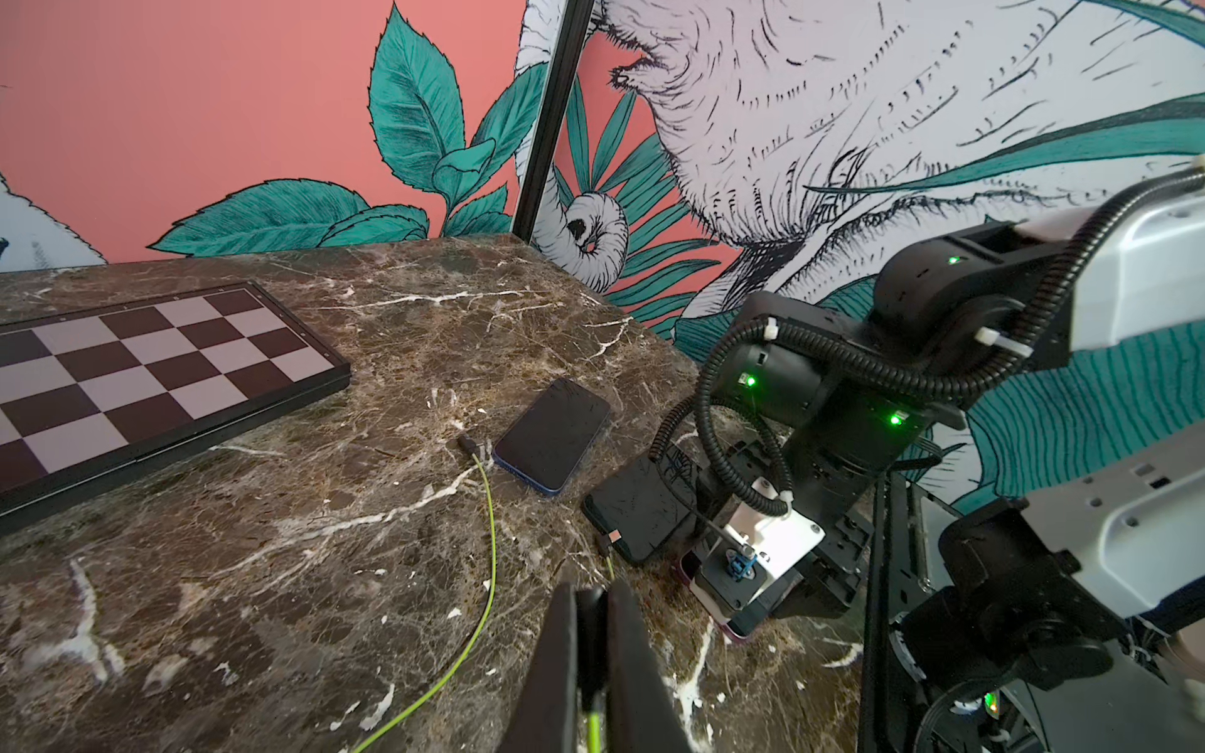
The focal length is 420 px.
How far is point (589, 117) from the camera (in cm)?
75.4
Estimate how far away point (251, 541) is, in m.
0.262
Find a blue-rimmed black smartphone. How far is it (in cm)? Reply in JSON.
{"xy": [541, 448], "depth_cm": 39.7}
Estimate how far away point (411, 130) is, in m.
0.605
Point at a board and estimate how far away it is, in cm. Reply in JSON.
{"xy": [135, 383], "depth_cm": 28.2}
